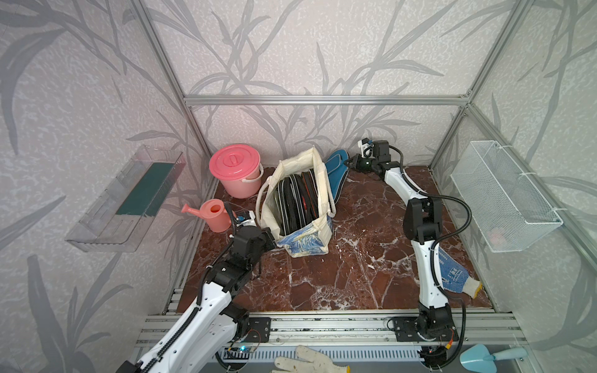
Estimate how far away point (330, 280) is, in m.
0.858
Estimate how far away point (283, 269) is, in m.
0.882
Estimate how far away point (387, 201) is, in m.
1.088
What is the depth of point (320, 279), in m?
0.860
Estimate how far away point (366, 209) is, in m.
1.062
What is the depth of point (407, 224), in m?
0.677
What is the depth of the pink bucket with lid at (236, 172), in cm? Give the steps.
True size ≈ 24.6 cm
Edges: (236, 145), (236, 198)
Size in pixels = 198 - 145 = 53 px
Focal length ≈ 230 px
Depth = focal length · true size / size in pixels = 230 · 24.6 / 53 = 106.8 cm
